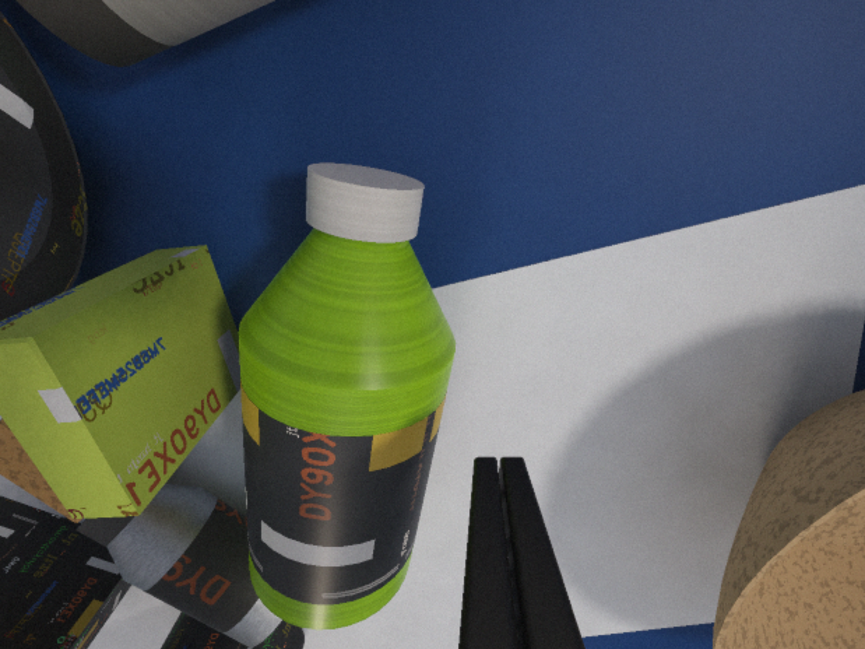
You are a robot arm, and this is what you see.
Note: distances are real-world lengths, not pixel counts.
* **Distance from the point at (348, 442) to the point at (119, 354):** 6.5cm
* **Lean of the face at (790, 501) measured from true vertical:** 33°
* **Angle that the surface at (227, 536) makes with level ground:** 85°
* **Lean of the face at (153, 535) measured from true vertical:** 36°
